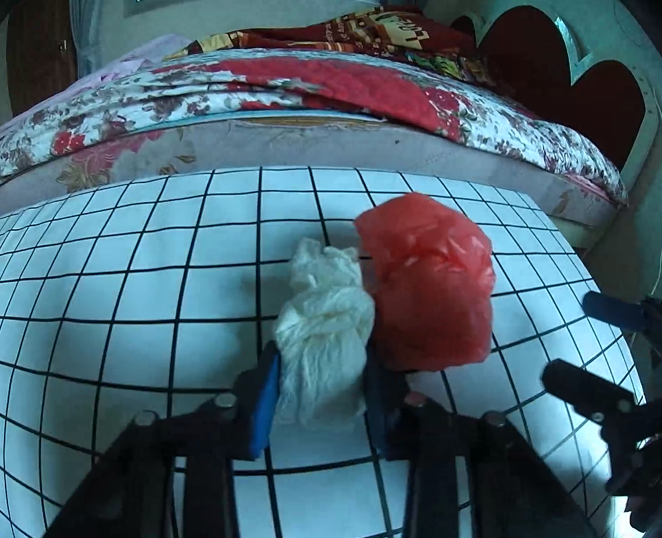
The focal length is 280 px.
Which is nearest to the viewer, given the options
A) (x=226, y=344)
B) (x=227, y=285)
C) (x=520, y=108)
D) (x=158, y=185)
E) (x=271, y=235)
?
(x=226, y=344)

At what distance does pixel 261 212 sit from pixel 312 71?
0.213 m

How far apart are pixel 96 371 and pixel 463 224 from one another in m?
0.204

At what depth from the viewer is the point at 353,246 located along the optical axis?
0.179 m

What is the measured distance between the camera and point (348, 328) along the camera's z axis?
0.102 meters

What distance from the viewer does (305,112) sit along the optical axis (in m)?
0.263

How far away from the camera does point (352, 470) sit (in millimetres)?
91

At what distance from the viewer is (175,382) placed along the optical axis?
0.105 metres

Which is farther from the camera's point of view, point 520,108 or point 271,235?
point 520,108

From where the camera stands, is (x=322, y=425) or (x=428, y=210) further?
(x=428, y=210)

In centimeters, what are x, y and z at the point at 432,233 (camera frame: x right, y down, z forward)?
(4.5, -1.6, 11.5)

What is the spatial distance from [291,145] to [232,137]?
66mm

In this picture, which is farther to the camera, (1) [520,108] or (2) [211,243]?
(1) [520,108]

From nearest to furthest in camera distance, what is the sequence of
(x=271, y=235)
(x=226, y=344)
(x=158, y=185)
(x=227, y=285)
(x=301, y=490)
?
(x=301, y=490)
(x=226, y=344)
(x=227, y=285)
(x=271, y=235)
(x=158, y=185)

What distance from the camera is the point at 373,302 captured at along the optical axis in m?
0.113

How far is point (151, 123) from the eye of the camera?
22.0cm

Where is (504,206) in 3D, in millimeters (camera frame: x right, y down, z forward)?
(195, -72, 257)

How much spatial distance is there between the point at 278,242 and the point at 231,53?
1.959ft

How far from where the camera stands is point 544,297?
17.1 centimetres

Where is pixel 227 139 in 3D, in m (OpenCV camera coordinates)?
(-0.110, -0.143, 0.259)

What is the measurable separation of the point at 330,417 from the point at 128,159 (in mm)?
336

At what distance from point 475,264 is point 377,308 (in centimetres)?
5.2

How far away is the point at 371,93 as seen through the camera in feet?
0.888
